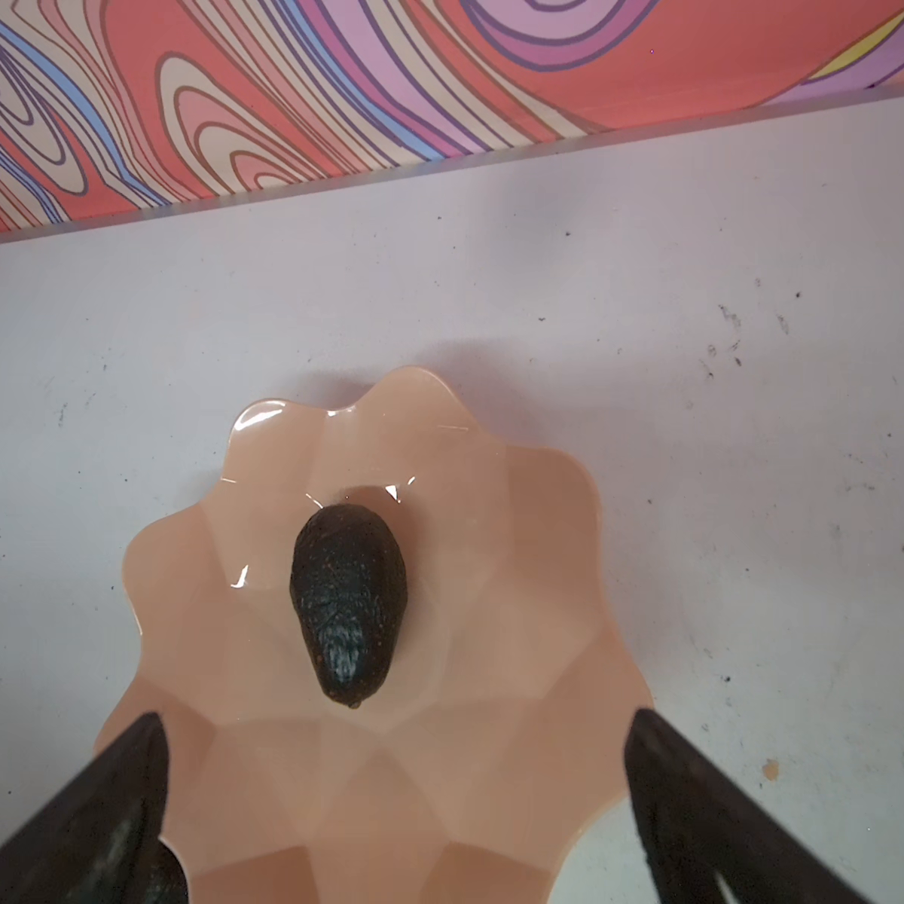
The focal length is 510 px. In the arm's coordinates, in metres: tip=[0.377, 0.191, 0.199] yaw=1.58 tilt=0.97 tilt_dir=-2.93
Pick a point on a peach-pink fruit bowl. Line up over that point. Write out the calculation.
Peach-pink fruit bowl: at (476, 782)
Spot straight below the gripper: (485, 730)
Gap right in the image ≈ -0.005 m
Gap up in the image ≈ -0.019 m
Image right, in the arm's axes = (cos(yaw), sin(yaw)) = (cos(1.58), sin(1.58)) = (-0.009, 1.000)
Image up, in the arm's axes = (-sin(yaw), cos(yaw)) = (-1.000, -0.009)
Move = gap right × image right + gap up × image up = -0.005 × (-0.009, 1.000) + (-0.019) × (-1.000, -0.009) = (0.019, -0.005) m
Goal = tip + move = (0.377, 0.191) + (0.019, -0.005) = (0.396, 0.186) m
Distance to move = √(0.019² + (-0.005)²) = 0.01965 m
Already lined up (within 0.02 m)? 0.01965 < 0.02, so yes
